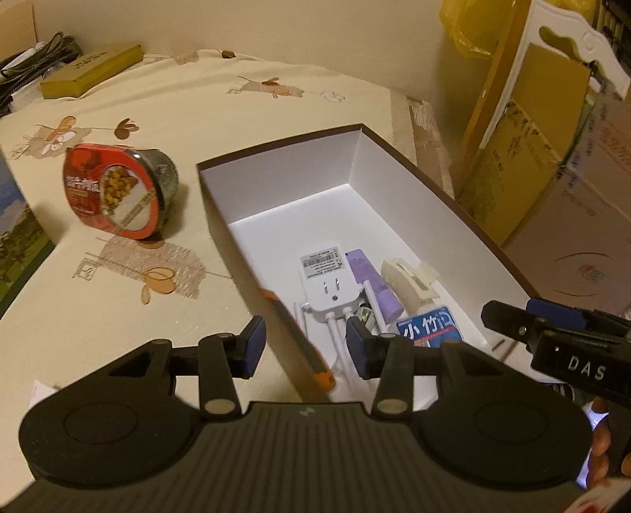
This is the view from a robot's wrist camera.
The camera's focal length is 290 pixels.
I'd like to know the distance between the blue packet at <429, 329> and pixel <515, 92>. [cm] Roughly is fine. 46 cm
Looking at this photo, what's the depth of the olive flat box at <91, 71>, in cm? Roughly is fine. 65 cm
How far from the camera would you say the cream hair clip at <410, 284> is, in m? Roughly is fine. 0.34 m
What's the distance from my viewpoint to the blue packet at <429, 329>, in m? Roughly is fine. 0.31 m
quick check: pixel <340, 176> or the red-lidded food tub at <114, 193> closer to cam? the red-lidded food tub at <114, 193>
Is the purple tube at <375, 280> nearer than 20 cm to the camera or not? no
